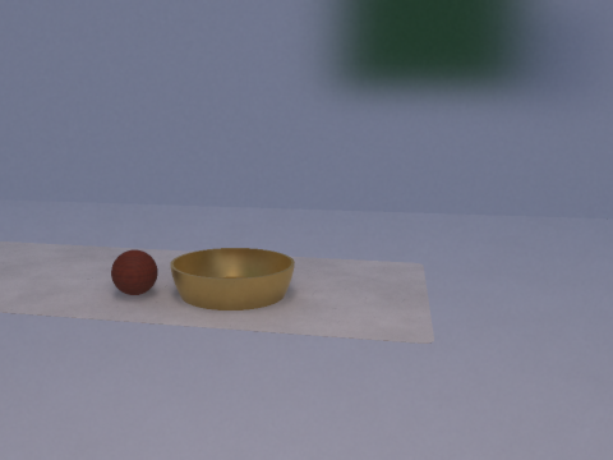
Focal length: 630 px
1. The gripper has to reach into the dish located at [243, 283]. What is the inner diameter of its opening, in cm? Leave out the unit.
10.4
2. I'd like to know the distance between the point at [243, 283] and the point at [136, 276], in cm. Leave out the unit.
9.8
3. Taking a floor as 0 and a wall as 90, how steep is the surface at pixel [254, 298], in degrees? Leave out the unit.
70
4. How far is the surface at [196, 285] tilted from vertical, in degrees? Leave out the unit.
12
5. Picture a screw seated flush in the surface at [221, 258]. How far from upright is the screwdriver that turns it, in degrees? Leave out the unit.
77
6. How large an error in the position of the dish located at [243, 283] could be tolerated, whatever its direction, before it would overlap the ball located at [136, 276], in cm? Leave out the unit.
1.3
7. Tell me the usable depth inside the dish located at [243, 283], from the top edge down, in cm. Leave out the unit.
2.6
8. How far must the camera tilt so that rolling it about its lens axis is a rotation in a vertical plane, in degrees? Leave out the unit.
12
